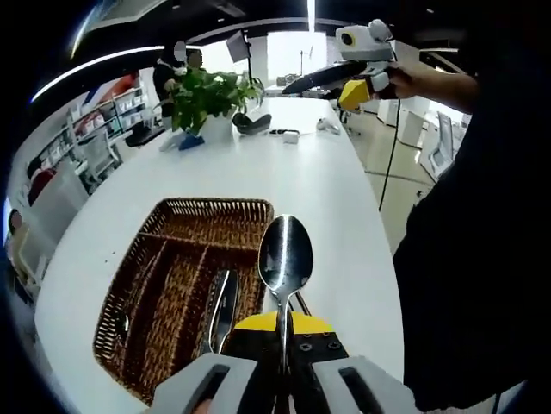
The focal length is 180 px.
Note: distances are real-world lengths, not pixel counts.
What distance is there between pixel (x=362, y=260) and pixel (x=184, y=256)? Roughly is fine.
255 mm

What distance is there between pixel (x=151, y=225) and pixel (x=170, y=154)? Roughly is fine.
393 mm

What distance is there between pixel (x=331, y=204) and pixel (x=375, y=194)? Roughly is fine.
1527 mm

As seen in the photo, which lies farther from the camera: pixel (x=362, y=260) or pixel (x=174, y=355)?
pixel (x=362, y=260)

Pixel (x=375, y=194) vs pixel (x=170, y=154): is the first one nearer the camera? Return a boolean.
false

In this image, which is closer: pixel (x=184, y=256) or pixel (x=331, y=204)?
pixel (x=184, y=256)

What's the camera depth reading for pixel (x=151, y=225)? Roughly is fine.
251 mm

